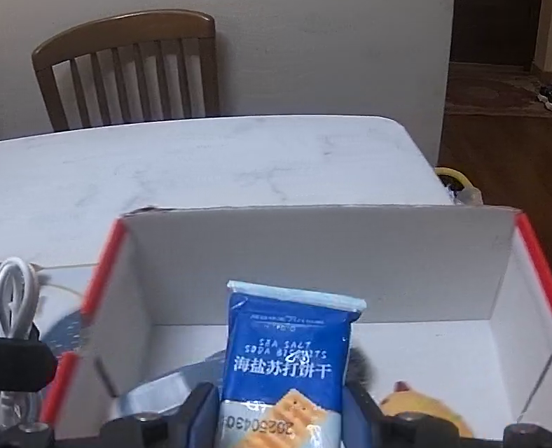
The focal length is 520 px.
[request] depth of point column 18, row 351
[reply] Approximately 15.0cm
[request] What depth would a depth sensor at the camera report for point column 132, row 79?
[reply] Approximately 127.6cm
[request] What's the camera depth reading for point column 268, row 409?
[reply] Approximately 13.7cm
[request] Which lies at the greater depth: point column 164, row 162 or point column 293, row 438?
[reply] Point column 164, row 162
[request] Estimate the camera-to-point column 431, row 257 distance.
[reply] Approximately 35.7cm
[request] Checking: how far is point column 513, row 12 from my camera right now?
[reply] Approximately 267.0cm
